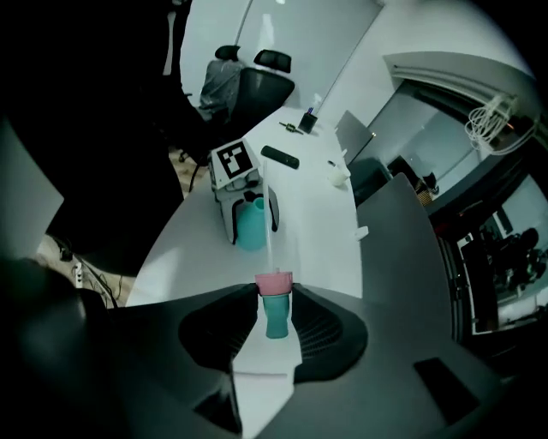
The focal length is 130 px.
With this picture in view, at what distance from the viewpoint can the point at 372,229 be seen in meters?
0.382

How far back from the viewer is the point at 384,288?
0.262 meters

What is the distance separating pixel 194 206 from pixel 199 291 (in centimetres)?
20.9

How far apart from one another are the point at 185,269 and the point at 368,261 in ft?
1.670

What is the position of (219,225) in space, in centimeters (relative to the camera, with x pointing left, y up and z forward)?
(13.8, -1.3, 30.8)

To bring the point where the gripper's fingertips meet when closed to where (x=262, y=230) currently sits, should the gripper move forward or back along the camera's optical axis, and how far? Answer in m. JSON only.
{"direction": "forward", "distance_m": 0.132}

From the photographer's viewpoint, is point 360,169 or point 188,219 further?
point 360,169

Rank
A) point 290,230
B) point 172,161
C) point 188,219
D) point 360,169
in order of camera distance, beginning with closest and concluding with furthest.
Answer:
point 188,219 → point 290,230 → point 172,161 → point 360,169

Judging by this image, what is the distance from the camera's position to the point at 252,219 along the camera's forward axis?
22.5 centimetres

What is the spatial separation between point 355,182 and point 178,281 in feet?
7.117

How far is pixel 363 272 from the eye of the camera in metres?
0.358

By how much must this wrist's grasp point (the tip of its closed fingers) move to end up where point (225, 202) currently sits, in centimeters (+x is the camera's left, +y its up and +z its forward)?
(8.9, 8.7, 13.6)

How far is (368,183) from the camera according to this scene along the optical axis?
161.9 centimetres

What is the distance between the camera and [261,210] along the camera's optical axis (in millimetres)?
207

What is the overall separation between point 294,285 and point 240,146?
22.2 cm

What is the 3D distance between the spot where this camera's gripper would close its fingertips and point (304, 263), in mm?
249

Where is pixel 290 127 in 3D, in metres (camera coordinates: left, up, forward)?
(-0.098, 0.574, 0.699)

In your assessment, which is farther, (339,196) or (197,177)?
(197,177)

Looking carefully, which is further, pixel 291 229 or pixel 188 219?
pixel 291 229

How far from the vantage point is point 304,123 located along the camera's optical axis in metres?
0.751

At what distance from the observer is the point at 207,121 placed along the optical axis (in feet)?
3.353

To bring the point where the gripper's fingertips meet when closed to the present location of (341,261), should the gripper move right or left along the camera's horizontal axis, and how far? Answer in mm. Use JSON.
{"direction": "right", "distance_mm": 215}

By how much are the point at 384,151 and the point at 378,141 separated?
15.7 centimetres

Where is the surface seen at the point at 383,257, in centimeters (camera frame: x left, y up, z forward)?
(-31.5, -11.0, 30.5)

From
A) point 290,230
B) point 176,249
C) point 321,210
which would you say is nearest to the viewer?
point 176,249

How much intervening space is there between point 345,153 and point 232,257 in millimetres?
911

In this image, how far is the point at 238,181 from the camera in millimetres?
236
